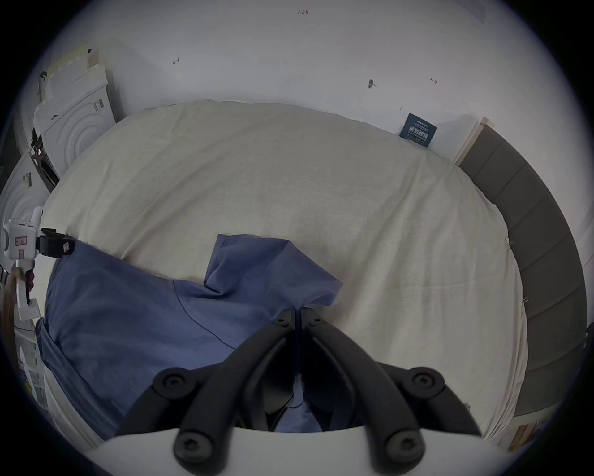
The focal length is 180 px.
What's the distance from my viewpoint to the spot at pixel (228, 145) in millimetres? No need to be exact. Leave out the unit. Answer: 361
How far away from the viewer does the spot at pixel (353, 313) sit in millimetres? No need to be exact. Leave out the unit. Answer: 199
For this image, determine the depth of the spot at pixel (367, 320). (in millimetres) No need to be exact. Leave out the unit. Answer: 196
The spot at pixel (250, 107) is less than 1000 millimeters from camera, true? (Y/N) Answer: Y
